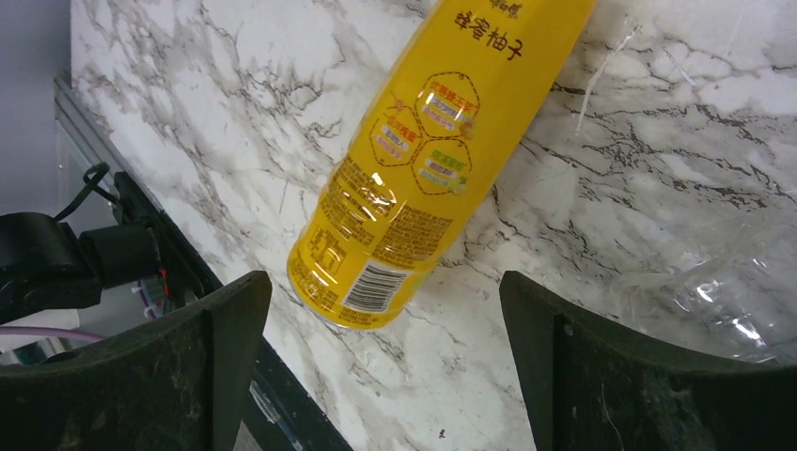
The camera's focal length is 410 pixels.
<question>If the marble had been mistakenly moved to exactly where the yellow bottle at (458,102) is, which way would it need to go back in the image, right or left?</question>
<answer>Left.</answer>
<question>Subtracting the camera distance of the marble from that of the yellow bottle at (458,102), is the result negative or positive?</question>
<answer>Negative.</answer>
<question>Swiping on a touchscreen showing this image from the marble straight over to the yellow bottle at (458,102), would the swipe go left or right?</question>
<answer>Right.</answer>
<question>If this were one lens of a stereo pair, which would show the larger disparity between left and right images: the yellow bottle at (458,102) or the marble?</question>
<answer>The yellow bottle.</answer>
